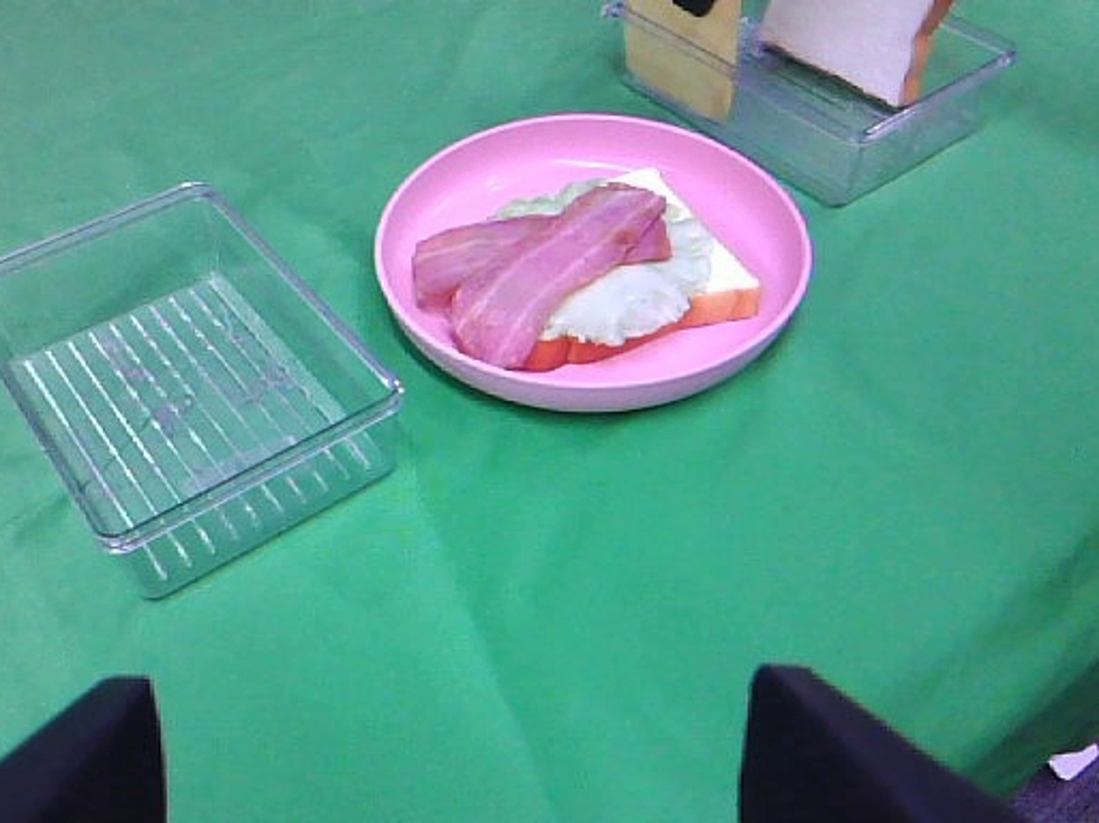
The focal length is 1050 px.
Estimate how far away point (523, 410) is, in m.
0.487
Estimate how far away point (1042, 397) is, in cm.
47.9
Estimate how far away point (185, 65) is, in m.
0.705
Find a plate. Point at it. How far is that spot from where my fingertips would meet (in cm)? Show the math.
Where the fingertips would meet: pixel (447, 745), depth ≈ 12.1 cm
Plate: pixel (498, 166), depth ≈ 58.0 cm
Forward = object depth - fingertip depth = 58.0 - 12.1 = 45.9 cm
Right of the fingertips ≈ 2.7 cm
Down from the fingertips ≈ -19.7 cm
Total distance = √(forward² + right² + down²) = √(45.9² + 2.7² + (-19.7)²) = 50.0 cm
